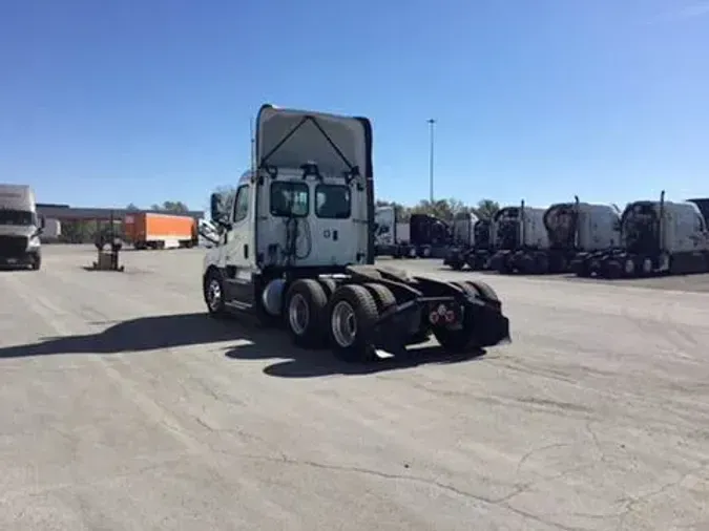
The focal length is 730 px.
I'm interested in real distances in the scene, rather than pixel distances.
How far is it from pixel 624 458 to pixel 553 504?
4.12 ft

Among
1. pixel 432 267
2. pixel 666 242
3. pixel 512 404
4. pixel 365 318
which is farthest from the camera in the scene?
pixel 432 267

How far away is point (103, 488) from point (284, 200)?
868 cm

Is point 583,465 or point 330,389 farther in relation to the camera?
point 330,389

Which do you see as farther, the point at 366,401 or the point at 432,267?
the point at 432,267

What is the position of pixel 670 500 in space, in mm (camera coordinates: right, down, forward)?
(2083, 1547, 4801)

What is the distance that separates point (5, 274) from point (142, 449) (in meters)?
25.8

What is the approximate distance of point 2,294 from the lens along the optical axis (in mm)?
19984

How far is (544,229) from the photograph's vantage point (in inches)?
1422

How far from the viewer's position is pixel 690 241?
105 feet

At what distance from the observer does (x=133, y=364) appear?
961 centimetres

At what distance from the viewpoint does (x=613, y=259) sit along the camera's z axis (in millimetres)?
29688

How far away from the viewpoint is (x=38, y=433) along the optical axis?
634 cm

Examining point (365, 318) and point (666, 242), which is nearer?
point (365, 318)

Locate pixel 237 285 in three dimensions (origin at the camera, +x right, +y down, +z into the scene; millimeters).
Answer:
(-2194, 385, 13711)

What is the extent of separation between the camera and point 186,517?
4.52m

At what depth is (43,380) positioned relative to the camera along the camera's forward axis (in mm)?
8578

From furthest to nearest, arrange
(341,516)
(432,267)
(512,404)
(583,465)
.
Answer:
(432,267), (512,404), (583,465), (341,516)

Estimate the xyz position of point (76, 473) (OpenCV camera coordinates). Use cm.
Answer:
(-203, 152, 532)

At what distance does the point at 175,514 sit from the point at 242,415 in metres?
2.42

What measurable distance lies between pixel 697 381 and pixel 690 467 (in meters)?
3.57

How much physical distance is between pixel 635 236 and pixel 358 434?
28098 mm

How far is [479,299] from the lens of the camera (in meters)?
10.5
